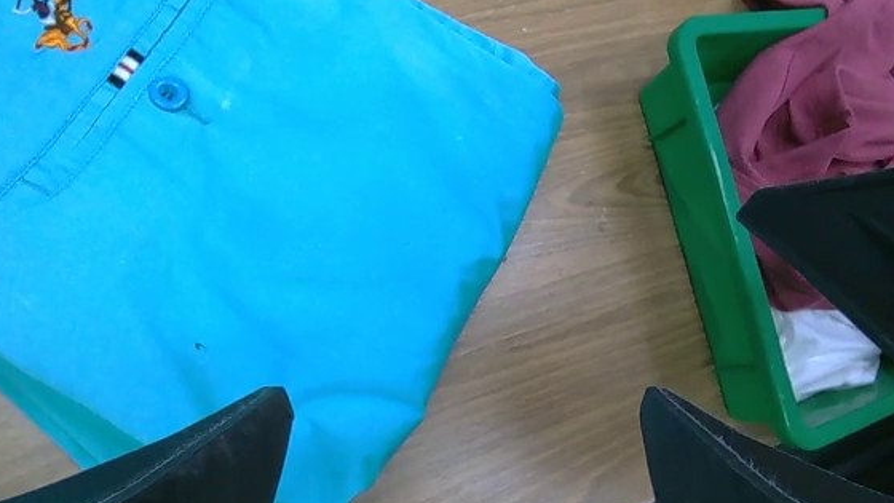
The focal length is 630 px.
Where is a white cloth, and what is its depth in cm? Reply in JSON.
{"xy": [829, 356], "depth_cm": 40.5}
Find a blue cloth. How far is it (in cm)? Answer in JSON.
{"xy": [297, 229], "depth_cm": 28.8}
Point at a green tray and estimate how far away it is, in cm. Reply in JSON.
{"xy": [712, 50], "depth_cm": 36.6}
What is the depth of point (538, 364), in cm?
35.3
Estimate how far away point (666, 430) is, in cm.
13.1
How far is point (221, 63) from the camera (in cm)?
28.3
